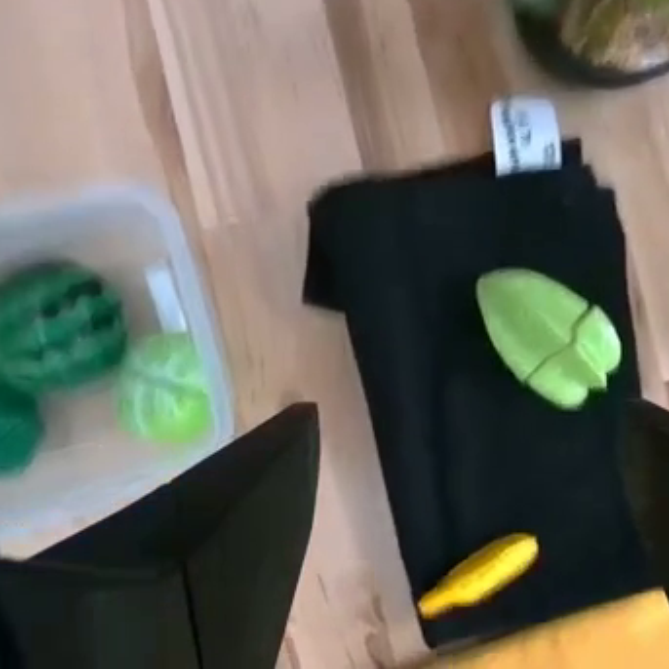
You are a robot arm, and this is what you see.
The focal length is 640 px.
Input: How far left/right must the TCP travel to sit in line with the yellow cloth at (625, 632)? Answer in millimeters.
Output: 97mm to the right
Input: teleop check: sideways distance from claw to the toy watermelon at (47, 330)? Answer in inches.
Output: 6.3in to the left
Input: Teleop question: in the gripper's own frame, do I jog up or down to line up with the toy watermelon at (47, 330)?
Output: down
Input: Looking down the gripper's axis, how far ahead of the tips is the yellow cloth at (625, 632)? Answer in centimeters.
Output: about 15.3cm
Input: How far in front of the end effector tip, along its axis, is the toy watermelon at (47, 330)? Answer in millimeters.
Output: about 141mm
